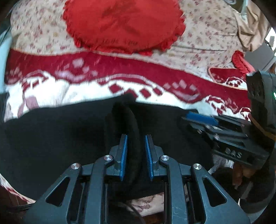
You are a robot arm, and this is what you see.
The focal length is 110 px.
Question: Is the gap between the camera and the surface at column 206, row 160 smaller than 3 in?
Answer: No.

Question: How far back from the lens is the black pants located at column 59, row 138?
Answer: Depth: 10.7 cm.

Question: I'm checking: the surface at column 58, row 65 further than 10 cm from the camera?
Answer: Yes.

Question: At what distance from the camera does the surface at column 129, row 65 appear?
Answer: 24.4 cm or so.

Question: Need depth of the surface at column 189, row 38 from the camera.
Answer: Estimated at 36.8 cm.

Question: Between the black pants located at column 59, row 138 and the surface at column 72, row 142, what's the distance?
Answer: Roughly 2.1 cm in a straight line.

